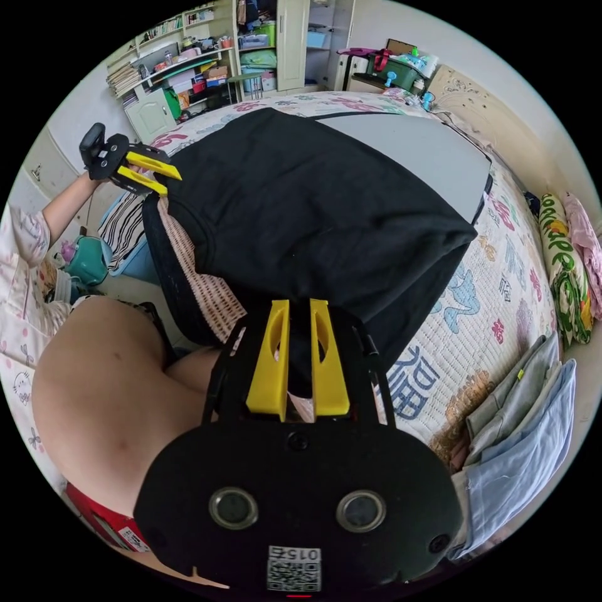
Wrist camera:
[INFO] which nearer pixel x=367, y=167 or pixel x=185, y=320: pixel x=185, y=320
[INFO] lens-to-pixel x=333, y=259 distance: 26 cm
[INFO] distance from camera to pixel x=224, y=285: 26 cm
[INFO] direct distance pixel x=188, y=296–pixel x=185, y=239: 13 cm
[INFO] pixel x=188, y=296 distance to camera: 26 cm
